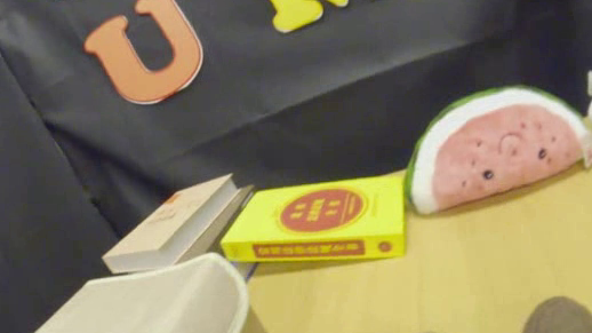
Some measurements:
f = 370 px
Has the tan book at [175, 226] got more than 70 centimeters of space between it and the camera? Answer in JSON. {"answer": false}
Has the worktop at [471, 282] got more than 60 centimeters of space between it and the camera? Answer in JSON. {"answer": false}
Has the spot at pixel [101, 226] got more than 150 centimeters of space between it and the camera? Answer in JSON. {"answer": false}
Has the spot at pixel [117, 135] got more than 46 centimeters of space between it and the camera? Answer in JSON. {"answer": true}
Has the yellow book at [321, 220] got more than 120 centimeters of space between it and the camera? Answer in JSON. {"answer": false}
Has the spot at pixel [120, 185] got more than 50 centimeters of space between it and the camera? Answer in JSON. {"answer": true}
